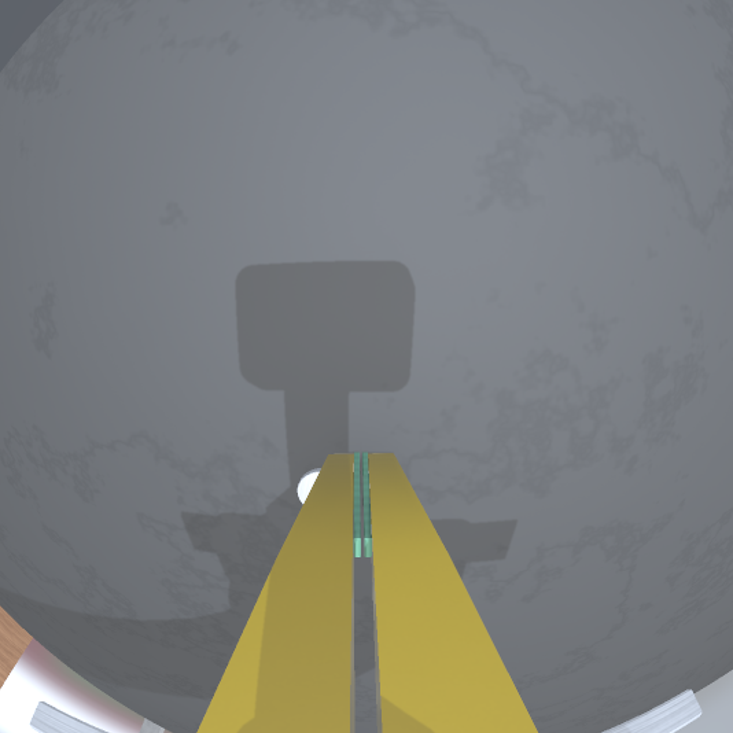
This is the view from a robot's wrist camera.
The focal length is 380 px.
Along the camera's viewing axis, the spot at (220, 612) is 0.151 meters out.
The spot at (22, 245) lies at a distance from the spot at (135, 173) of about 0.059 meters.
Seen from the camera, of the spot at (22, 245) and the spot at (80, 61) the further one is the spot at (22, 245).
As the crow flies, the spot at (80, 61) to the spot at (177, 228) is 0.077 meters.
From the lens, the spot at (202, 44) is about 0.068 meters away.
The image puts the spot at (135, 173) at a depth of 0.082 meters.
